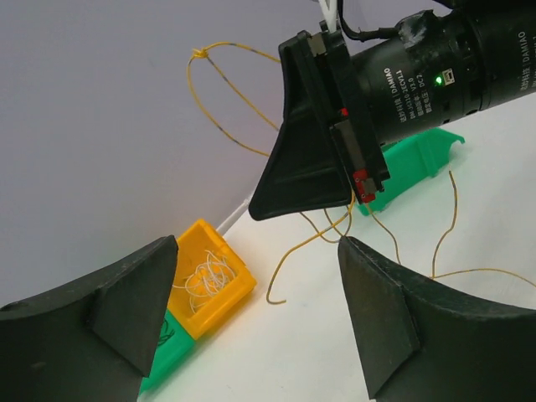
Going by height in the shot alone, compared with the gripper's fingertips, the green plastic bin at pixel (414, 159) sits higher.
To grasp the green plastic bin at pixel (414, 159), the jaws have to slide right.
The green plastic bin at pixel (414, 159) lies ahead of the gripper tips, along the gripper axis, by 25 centimeters.
